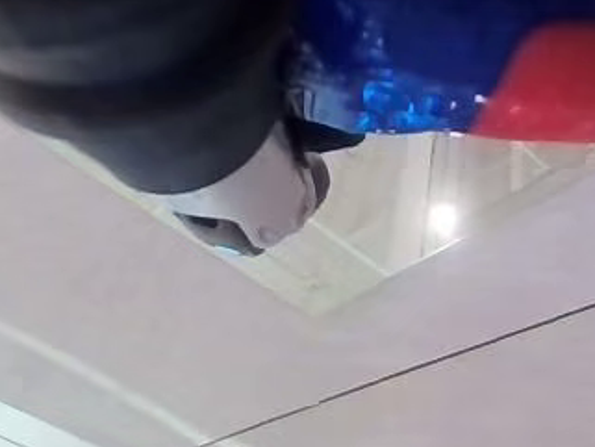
**Question:** How much is the distance from pixel x=343, y=34 to pixel x=253, y=138? In inches, please.
**Answer:** Roughly 0.8 inches.

**Question:** does the camera sit more than 2 inches from pixel x=26, y=91
**Answer:** Yes.

**Question:** Pixel x=212, y=117 is less than 4 inches from camera, true?
**Answer:** Yes.

